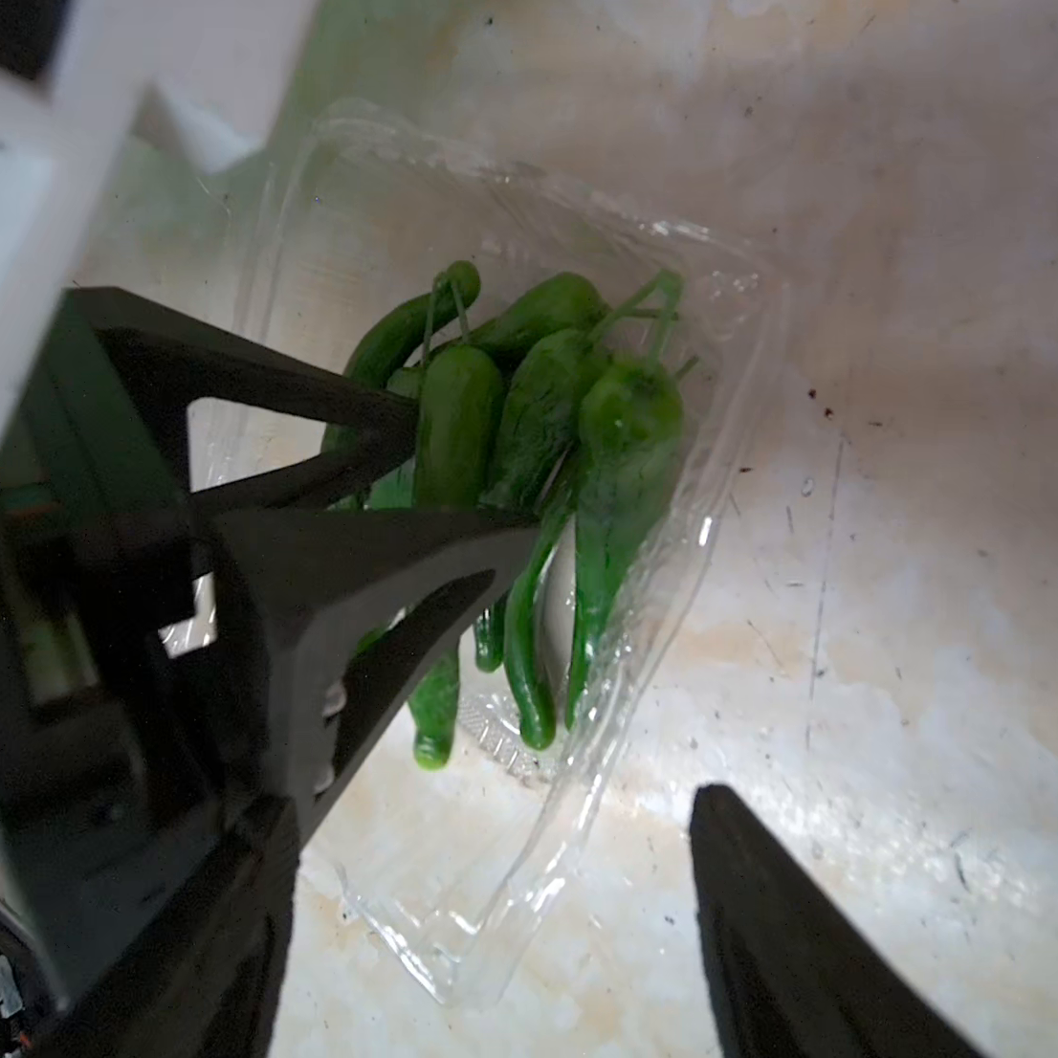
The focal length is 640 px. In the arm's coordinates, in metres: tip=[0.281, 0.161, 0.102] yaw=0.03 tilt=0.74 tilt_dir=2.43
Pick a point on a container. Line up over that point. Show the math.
Container: pixel (451, 850)
Spot straight below the gripper: (684, 685)
Error right in the picture ≈ -0.080 m
Error up in the picture ≈ -0.067 m
Picture right, in the arm's axes = (cos(yaw), sin(yaw)) = (cos(0.03), sin(0.03)) = (1.000, 0.030)
Picture up, in the arm's axes = (-sin(yaw), cos(yaw)) = (-0.030, 1.000)
Move = error right × picture right + error up × picture up = -0.080 × (1.000, 0.030) + (-0.067) × (-0.030, 1.000) = (-0.078, -0.069) m
Goal = tip + move = (0.281, 0.161) + (-0.078, -0.069) = (0.203, 0.092) m
Length of the move = √((-0.078)² + (-0.069)²) = 0.104 m
Lined up before moving (within 0.02 m)? 0.104 ≥ 0.02, so no
